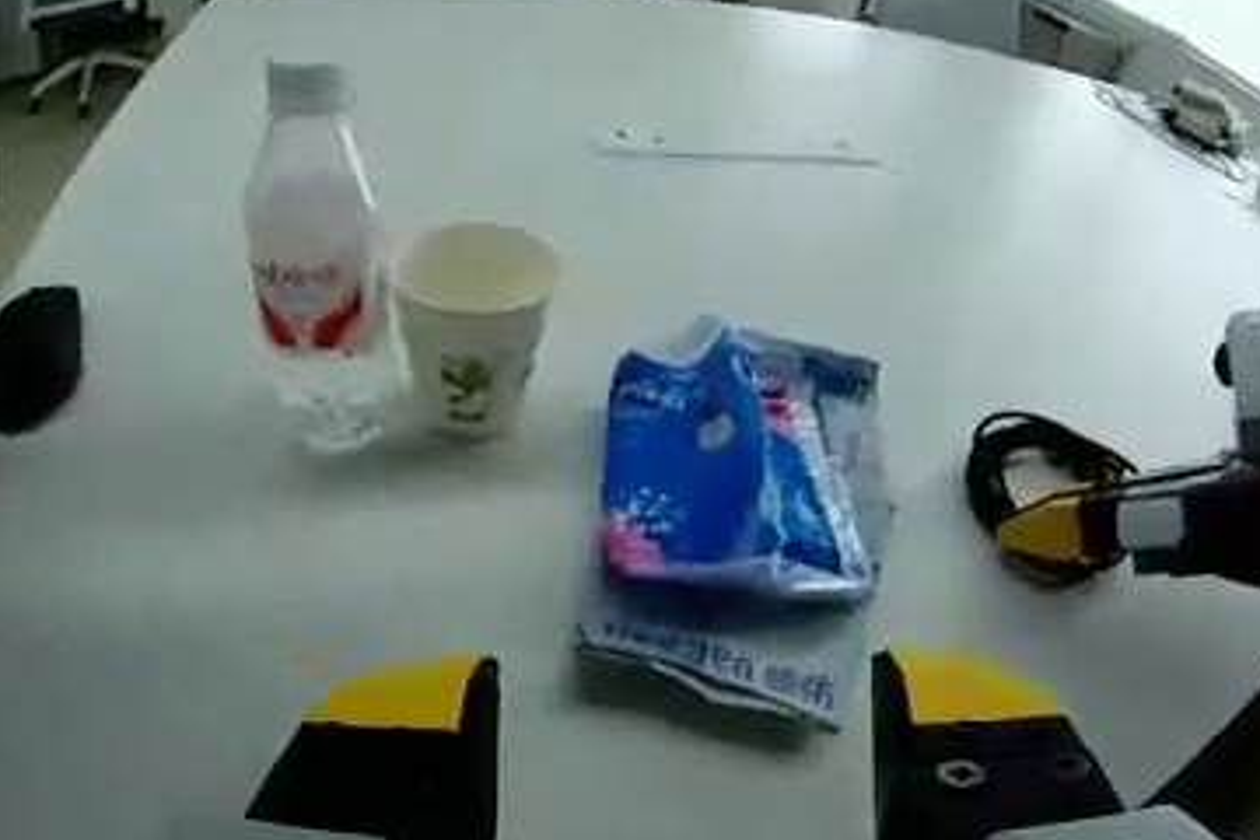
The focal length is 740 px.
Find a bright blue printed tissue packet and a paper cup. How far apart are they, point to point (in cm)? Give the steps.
Bright blue printed tissue packet: at (740, 428), depth ≈ 31.4 cm
Paper cup: at (474, 281), depth ≈ 31.4 cm
Difference across the image ≈ 13.2 cm
Depth difference = 31.4 − 31.4 = 0.0 cm
Distance = √(difference across the image² + depth difference²) = √(13.2² + 0.0²) = 13.2 cm
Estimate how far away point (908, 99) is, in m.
0.921
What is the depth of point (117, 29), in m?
2.142
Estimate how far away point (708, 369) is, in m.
0.342
